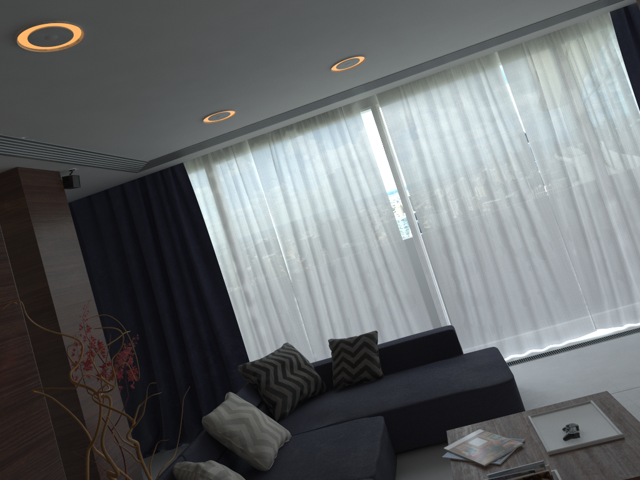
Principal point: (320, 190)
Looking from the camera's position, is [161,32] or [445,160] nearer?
[161,32]

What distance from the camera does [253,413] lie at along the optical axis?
3.31 metres

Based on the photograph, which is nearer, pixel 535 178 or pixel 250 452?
pixel 250 452

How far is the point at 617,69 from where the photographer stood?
466 centimetres

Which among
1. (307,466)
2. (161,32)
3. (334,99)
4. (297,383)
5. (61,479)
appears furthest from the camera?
(334,99)

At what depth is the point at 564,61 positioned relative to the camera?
4779mm

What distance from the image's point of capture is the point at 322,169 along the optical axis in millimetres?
5187

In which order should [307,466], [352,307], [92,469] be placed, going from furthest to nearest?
[352,307] → [92,469] → [307,466]

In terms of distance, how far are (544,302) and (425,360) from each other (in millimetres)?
1224

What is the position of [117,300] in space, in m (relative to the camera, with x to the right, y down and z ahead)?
(-1.97, 1.08, 5.39)

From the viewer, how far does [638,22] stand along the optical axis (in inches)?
182

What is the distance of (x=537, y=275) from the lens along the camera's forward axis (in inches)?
186

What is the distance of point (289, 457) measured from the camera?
315 cm

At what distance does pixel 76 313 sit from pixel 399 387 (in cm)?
231

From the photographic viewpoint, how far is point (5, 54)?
7.38 feet

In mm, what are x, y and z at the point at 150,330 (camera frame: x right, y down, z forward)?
(-1616, 1335, 5258)

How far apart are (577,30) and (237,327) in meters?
4.01

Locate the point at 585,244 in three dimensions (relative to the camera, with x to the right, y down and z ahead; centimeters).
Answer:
(223, 45, 463)

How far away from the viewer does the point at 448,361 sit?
4.06 meters

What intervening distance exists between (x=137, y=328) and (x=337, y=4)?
3.89 meters

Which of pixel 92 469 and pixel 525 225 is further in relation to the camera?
pixel 525 225

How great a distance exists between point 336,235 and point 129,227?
6.69 ft

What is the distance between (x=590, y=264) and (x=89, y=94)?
4.04 m
